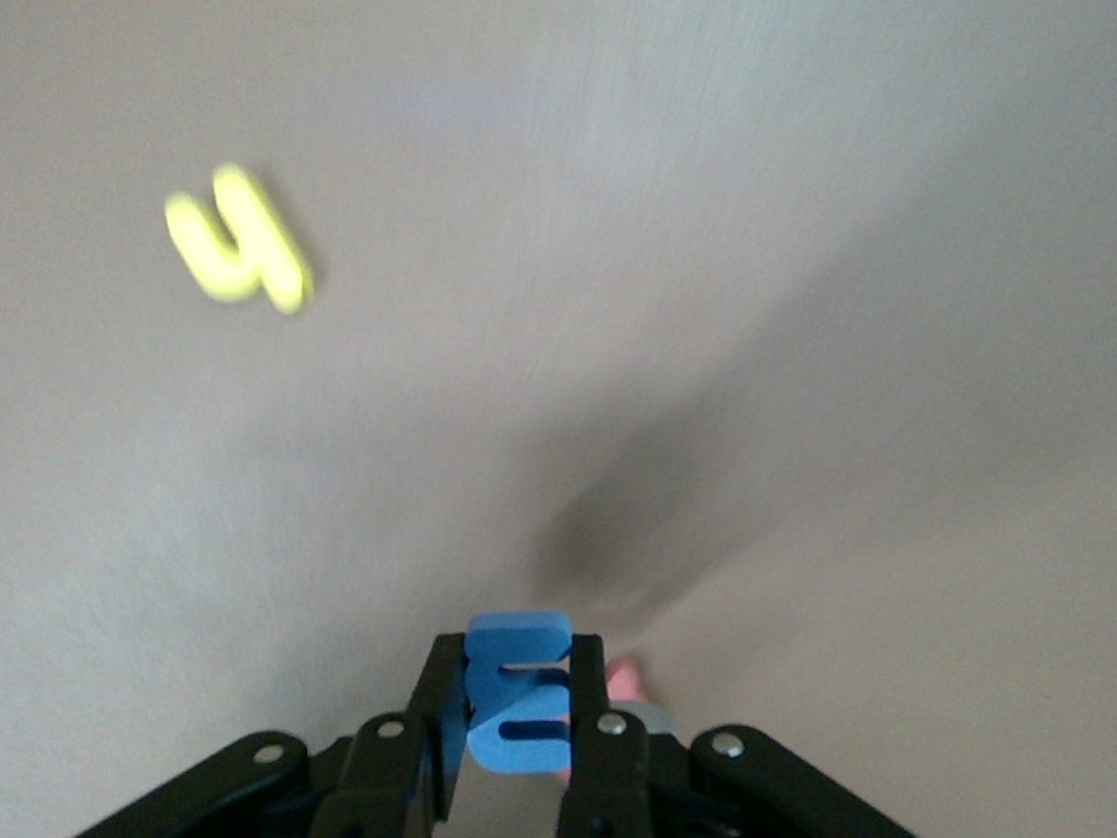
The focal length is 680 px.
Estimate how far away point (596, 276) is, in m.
0.175
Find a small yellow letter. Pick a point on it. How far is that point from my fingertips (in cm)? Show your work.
Where the fingertips would meet: pixel (518, 667), depth ≈ 16.4 cm
Small yellow letter: pixel (262, 254), depth ≈ 16.8 cm
Ahead = object depth − fingertip depth = 16.8 − 16.4 = 0.4 cm
Right of the fingertips ≈ -6.4 cm
Down from the fingertips ≈ -10.2 cm
Distance = √(ahead² + right² + down²) = √(0.4² + (-6.4)² + (-10.2)²) = 12.0 cm
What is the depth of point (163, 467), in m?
0.185
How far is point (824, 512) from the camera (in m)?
0.186
